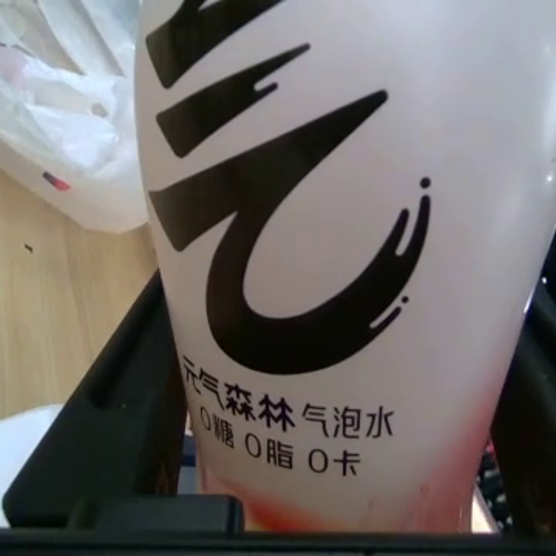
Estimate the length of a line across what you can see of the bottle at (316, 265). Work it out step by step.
True size ≈ 5.7 cm
Edge pixels: (159, 265), (541, 265)
Apparent size = 541 − 159 = 382 px
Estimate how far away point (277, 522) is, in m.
0.087
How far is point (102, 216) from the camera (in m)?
0.318
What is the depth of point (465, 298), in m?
0.069
